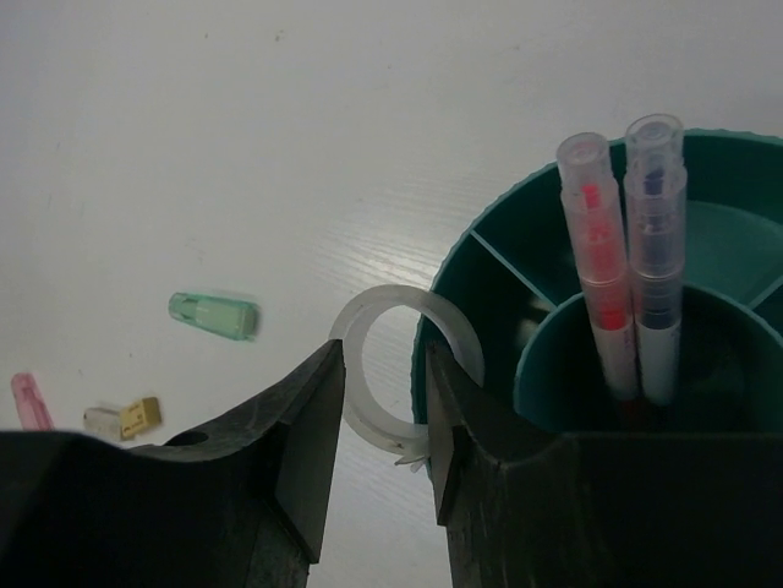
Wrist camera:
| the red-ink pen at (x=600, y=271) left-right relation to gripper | right |
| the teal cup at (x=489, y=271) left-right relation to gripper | right |
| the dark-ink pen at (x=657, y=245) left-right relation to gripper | right |
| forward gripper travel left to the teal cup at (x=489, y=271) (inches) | 1.5 |
